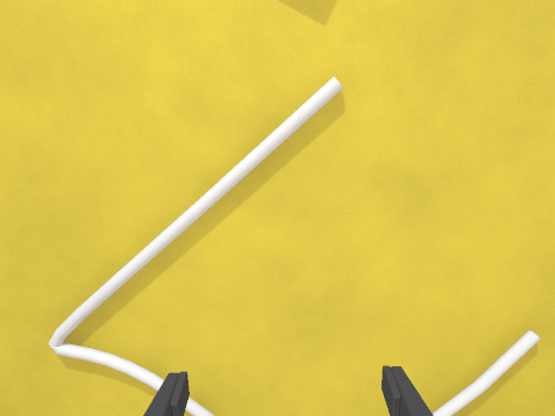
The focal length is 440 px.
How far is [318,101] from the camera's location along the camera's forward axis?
0.19 metres

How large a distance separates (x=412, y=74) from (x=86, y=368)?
21.5 centimetres

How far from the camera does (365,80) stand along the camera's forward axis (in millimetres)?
188

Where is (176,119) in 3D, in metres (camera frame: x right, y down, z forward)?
(-0.045, -0.039, 0.198)

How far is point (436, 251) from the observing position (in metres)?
0.21

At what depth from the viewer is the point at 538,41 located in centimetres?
18.0

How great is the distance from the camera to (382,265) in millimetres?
210

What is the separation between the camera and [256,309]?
8.66 inches

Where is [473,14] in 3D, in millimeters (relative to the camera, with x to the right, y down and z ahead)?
(80, -79, 179)

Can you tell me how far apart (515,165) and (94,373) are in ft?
0.76

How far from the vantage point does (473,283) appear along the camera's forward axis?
0.21m

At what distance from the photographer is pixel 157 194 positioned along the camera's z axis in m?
0.21

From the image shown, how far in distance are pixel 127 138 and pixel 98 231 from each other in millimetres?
48

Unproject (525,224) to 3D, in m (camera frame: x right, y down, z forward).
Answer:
(0.113, 0.008, 0.201)

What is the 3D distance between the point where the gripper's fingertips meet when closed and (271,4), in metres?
0.15

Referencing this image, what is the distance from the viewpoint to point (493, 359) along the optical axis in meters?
0.22

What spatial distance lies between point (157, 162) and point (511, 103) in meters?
0.16

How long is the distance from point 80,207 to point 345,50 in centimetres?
14.0

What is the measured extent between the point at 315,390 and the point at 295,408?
15 mm
